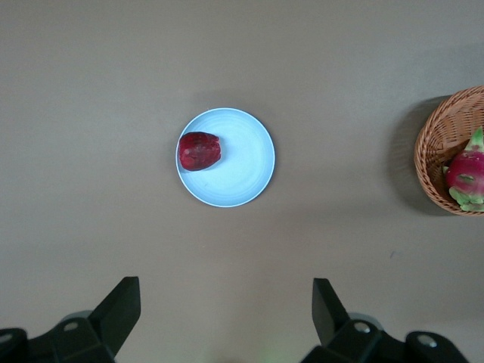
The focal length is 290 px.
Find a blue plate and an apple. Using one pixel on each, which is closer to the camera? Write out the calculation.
Blue plate: at (243, 162), depth ~ 60.7 cm
Apple: at (199, 150), depth ~ 54.3 cm
Depths: 54.3 < 60.7
Closer: apple
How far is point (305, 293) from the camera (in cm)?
65.5
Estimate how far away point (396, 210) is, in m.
0.626
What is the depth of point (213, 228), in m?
0.635
